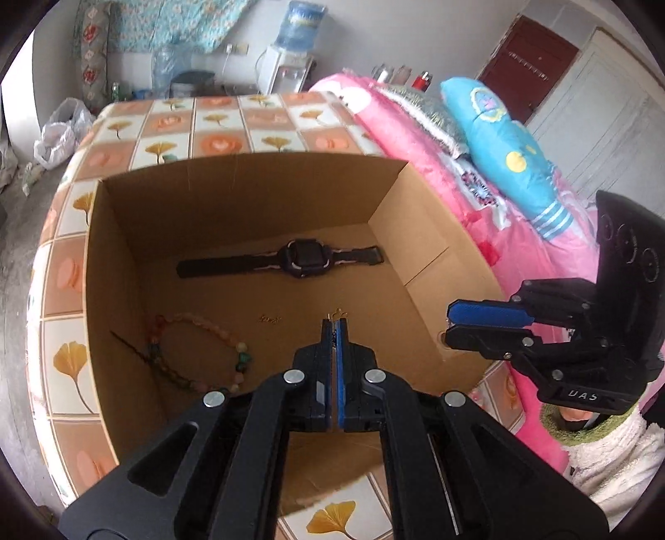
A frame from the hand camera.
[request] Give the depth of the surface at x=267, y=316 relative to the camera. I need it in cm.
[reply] 22.8 cm
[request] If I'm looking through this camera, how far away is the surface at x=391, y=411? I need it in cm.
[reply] 6.1 cm
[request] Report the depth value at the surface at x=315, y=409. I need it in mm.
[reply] 68 mm
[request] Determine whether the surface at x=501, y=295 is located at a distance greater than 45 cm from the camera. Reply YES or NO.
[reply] NO
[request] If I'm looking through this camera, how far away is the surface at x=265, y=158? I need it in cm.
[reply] 18.4 cm
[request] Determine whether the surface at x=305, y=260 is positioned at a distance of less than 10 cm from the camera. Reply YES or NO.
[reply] NO
